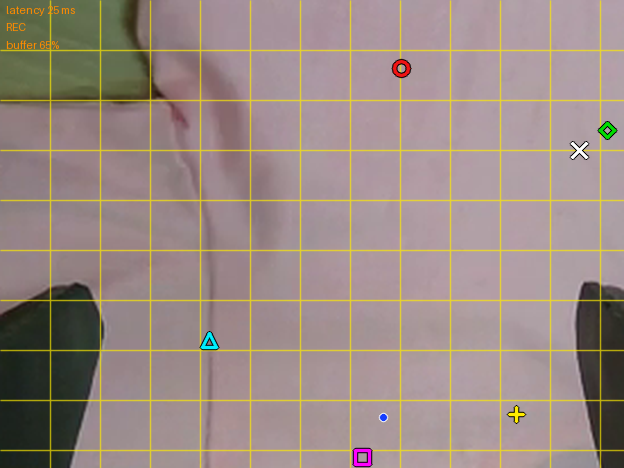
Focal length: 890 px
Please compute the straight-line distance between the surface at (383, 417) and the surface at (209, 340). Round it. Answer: 8 cm
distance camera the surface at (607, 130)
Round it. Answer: 33 cm
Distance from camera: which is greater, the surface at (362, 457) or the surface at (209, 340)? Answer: the surface at (362, 457)
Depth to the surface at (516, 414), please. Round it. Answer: 36 cm
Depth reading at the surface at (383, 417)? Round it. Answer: 32 cm
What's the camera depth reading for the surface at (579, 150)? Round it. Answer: 32 cm
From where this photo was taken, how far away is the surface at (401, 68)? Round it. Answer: 27 cm
